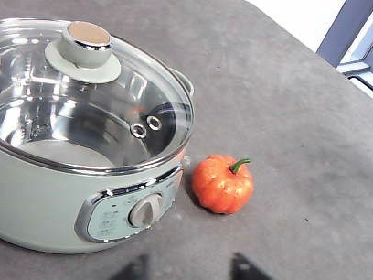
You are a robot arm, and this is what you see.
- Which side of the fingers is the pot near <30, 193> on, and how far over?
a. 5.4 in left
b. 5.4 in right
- a
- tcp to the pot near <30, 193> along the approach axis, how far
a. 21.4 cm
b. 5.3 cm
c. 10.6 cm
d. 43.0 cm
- a
